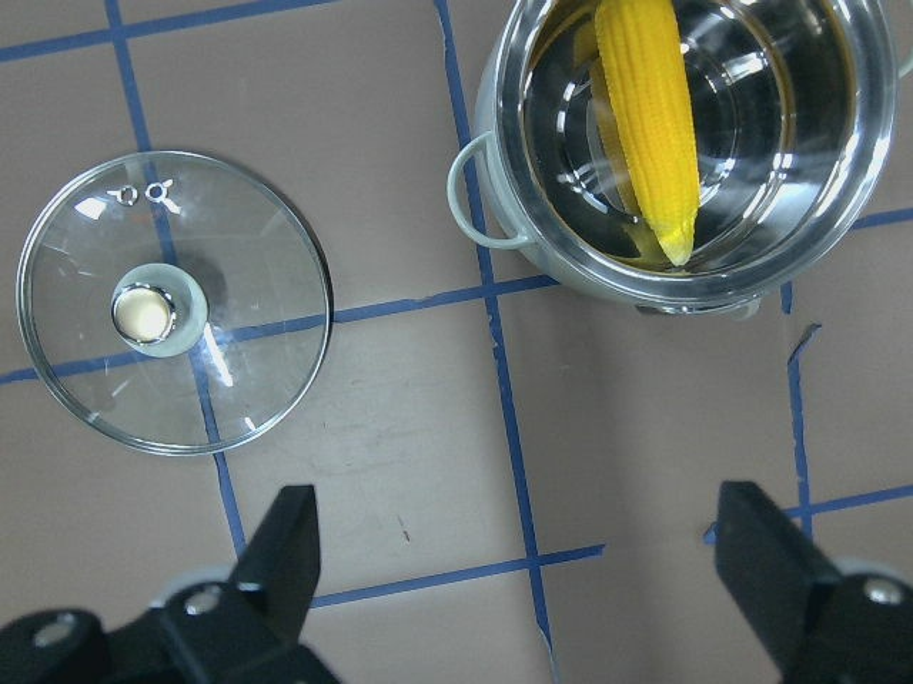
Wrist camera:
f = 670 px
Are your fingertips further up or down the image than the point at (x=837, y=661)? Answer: up
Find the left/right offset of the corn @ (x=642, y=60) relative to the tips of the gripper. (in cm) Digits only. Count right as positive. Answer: 9.0
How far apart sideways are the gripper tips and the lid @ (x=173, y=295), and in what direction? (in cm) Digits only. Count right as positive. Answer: -22.6
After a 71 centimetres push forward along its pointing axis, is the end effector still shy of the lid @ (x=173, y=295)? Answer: no
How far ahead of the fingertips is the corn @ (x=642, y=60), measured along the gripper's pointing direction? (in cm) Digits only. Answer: 29.5
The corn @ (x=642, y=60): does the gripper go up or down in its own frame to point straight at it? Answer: up
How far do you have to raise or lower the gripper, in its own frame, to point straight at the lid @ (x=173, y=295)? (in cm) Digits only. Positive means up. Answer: 0.5
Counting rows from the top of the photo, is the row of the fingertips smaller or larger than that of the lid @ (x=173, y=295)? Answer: larger
